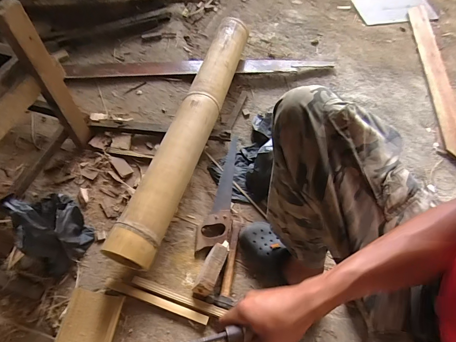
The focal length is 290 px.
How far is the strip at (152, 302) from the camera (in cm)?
71.1
